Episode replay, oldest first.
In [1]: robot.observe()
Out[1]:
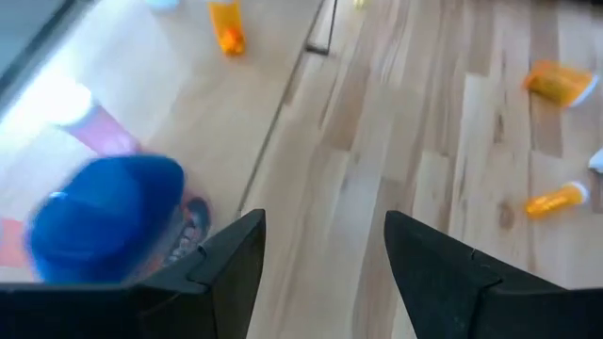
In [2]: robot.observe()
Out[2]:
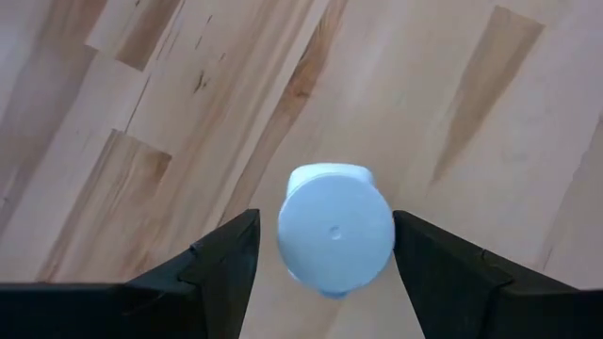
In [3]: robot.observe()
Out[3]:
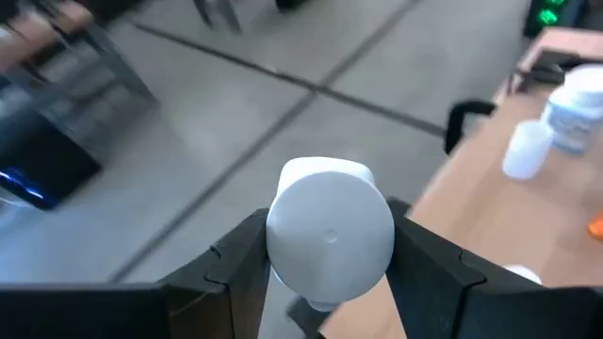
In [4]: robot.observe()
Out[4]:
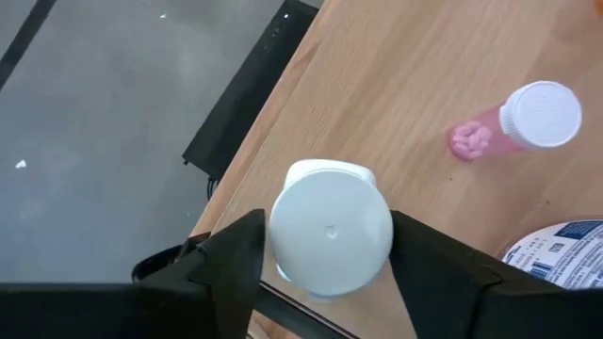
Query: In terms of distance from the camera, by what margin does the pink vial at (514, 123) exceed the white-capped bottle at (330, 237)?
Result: 28 millimetres.
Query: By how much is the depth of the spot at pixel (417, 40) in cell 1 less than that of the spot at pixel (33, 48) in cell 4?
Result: 814 millimetres.
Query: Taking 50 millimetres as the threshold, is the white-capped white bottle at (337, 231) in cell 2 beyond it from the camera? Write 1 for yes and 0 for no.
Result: 1
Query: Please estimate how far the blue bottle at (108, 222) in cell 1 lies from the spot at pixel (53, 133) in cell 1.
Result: 166 millimetres.
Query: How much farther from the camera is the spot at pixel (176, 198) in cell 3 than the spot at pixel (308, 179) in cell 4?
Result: 1829 millimetres.
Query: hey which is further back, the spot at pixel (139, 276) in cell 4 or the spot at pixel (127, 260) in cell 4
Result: The spot at pixel (127, 260) in cell 4.
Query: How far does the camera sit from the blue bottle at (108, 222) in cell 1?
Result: 112 millimetres.
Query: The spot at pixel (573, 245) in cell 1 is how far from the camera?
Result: 347 millimetres.
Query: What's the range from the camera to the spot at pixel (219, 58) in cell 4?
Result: 1234 millimetres.
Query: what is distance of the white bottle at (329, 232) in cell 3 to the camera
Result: 91 millimetres.
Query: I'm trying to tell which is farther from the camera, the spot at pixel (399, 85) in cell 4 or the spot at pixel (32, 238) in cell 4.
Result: The spot at pixel (32, 238) in cell 4.
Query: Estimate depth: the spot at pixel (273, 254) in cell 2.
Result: 187 millimetres.
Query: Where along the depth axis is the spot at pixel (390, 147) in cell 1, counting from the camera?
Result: 391 millimetres.
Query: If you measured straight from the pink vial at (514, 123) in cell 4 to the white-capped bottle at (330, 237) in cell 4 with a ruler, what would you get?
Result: 87 millimetres.
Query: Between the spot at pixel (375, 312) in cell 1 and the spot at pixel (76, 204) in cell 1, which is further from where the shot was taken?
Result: The spot at pixel (375, 312) in cell 1.
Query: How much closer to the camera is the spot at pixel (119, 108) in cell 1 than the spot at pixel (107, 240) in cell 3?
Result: 1626 millimetres.
